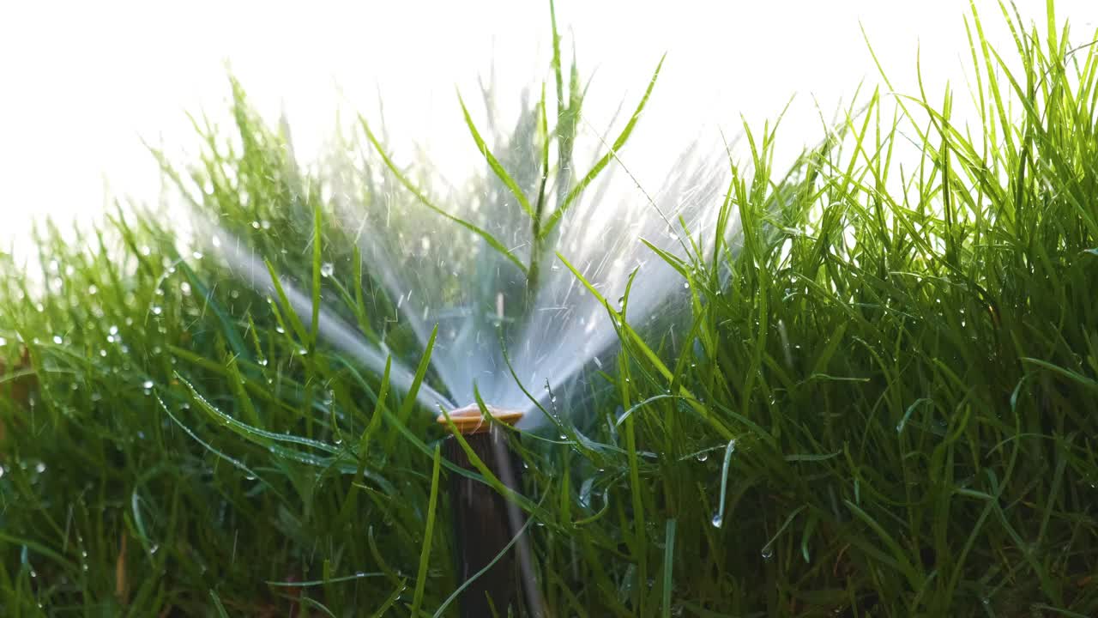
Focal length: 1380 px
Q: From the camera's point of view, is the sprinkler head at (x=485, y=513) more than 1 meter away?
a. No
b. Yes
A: a
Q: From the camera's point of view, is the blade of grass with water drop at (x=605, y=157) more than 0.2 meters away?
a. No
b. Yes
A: b
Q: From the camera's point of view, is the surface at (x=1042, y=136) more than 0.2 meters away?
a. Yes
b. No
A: a
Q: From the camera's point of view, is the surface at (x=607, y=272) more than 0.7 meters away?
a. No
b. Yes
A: a
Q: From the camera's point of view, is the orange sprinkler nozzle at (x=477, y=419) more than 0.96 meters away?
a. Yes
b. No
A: b
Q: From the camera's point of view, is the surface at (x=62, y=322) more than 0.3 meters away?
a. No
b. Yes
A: b
